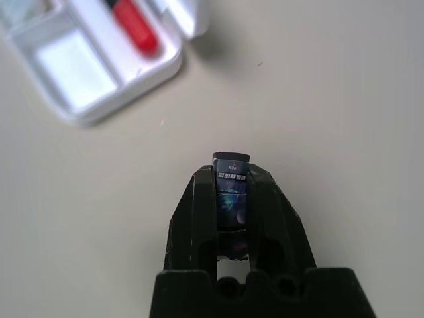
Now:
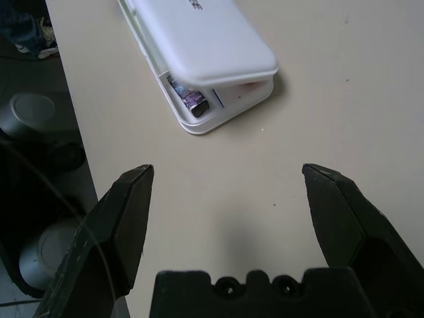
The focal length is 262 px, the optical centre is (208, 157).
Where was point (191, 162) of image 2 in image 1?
[76, 161]
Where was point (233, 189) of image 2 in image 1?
[135, 194]
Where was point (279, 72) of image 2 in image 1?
[187, 41]
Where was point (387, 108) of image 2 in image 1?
[301, 94]
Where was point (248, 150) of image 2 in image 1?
[151, 143]
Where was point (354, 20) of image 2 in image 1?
out of view
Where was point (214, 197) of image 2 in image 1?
[111, 206]
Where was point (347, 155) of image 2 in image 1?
[262, 147]
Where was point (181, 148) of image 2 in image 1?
[59, 142]
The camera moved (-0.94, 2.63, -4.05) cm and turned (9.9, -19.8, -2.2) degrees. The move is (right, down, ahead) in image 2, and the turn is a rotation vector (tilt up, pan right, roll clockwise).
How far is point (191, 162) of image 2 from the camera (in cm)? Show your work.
In image 1: (76, 161)
Lens distortion: small
Without the rotation = (76, 161) rotated by (-9.9, 19.8, 2.2) degrees = (174, 202)
Parallax in y = 202 - 162 = 40 px
Pixels from centre = 202 - 157 = 45 px
Depth = (focal length * move down - pixels from centre * move ahead) / parallax = (262 * 2.63 - 45 * (-4.05)) / 40 = (689.06 - (-182.25)) / 40 = 871.31 / 40 = 21.8 cm
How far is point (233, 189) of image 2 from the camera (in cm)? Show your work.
In image 1: (135, 194)
Lens distortion: small
Without the rotation = (135, 194) rotated by (-9.9, 19.8, 2.2) degrees = (224, 239)
Parallax in y = 239 - 189 = 50 px
Pixels from centre = 239 - 157 = 82 px
Depth = (focal length * move down - pixels from centre * move ahead) / parallax = (262 * 2.63 - 82 * (-4.05)) / 50 = (689.06 - (-332.1)) / 50 = 1021.16 / 50 = 20.4 cm
